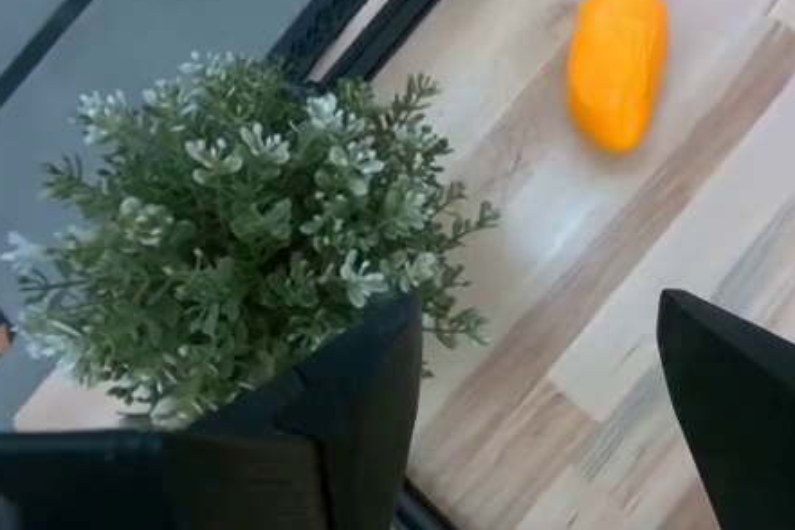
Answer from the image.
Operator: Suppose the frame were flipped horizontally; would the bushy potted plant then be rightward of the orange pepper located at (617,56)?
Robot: yes
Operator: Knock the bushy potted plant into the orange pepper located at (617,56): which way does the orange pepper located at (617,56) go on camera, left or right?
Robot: right
